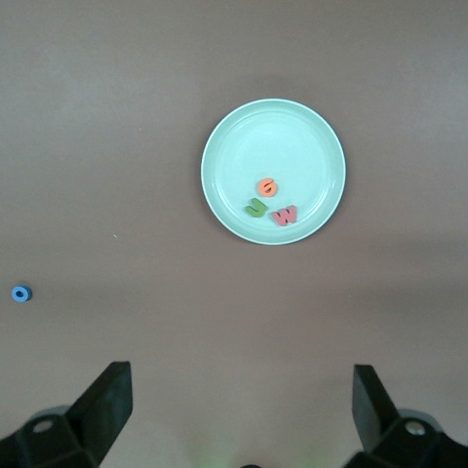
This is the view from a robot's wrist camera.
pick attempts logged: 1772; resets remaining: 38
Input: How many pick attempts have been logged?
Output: 1772 pick attempts
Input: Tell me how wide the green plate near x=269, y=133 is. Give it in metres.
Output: 0.199 meters
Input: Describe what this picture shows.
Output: A light turquoise plate with three small colorful letter pieces on it sits on a plain greyish-brown surface, with a small blue ring-like piece off to the left and two black gripper fingers at the bottom.
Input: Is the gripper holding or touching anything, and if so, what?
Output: The gripper isn't holding anything; its fingers are open and empty.
